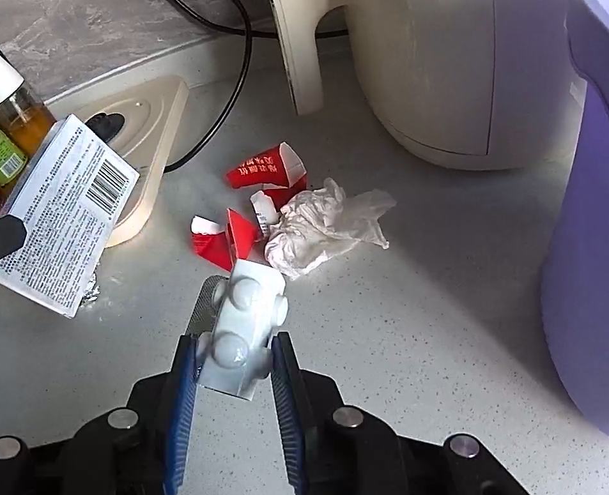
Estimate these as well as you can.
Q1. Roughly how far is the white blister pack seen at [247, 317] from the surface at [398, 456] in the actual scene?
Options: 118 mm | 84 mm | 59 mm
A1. 59 mm

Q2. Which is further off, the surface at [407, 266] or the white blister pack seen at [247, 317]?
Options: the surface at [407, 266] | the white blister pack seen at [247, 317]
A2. the surface at [407, 266]

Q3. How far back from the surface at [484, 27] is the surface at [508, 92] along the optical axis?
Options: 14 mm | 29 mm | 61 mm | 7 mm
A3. 29 mm

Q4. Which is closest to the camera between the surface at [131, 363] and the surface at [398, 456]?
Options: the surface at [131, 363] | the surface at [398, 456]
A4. the surface at [398, 456]

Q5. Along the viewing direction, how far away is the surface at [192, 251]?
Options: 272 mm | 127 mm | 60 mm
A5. 272 mm

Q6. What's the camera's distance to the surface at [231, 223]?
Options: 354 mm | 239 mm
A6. 239 mm

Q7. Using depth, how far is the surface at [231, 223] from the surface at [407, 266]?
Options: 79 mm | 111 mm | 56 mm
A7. 111 mm

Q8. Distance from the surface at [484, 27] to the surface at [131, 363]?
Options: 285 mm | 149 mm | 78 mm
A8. 285 mm

